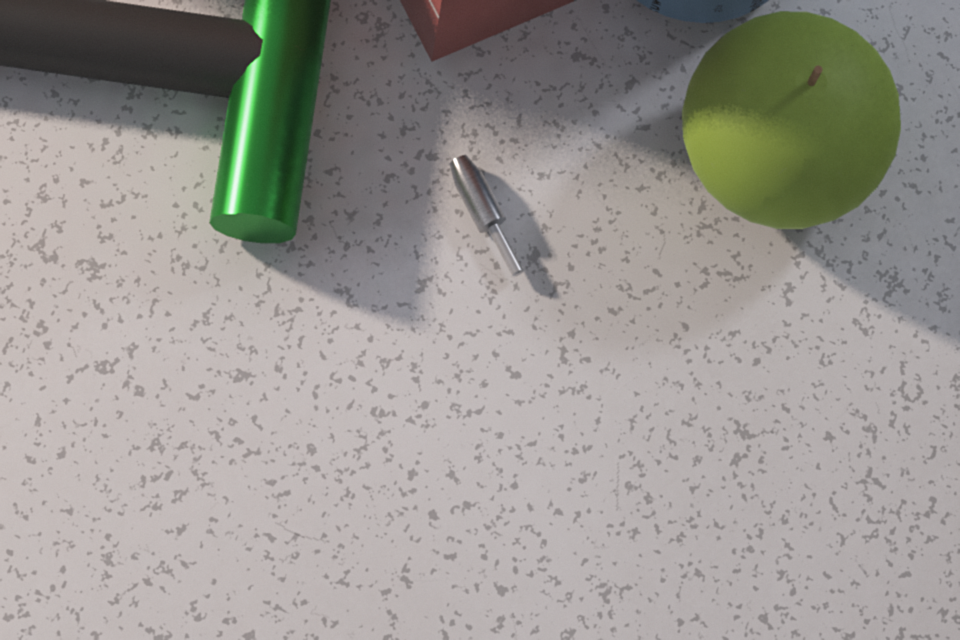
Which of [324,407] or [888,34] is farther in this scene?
[888,34]

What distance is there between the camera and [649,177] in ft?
2.704

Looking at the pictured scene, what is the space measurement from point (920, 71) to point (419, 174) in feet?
0.554

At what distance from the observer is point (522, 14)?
0.827m

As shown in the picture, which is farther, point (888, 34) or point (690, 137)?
point (888, 34)

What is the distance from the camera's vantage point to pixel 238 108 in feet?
2.610

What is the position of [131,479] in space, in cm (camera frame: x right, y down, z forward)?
(-10.6, 4.8, 78.2)

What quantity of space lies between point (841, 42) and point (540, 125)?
0.104 m

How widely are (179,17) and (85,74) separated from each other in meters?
0.035

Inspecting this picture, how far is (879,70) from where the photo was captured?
78.3 cm

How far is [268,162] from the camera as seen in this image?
78.7cm

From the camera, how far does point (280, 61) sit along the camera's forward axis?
79.7 cm

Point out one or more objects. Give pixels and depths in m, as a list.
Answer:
- plug (483, 207): 0.806 m

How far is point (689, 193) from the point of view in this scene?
2.702ft

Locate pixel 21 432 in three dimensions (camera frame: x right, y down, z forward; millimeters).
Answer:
(-139, 34, 783)

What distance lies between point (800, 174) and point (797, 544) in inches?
4.51

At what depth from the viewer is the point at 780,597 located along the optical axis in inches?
31.00
